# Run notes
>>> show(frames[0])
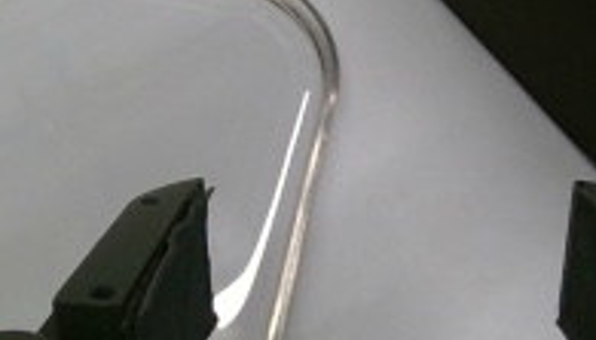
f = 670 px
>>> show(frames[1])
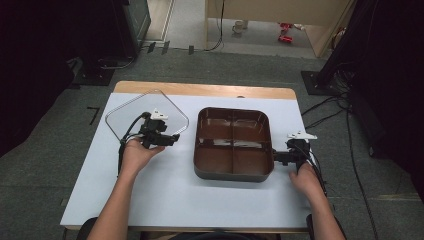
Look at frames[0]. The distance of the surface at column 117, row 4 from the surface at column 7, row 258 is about 8.1cm.
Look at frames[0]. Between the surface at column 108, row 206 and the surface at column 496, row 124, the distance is 10.7cm.
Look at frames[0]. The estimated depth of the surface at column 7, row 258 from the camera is 16.5cm.
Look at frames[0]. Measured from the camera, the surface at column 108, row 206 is 17.1cm away.
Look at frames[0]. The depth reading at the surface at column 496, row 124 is 18.4cm.
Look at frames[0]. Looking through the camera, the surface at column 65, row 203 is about 17.1cm away.
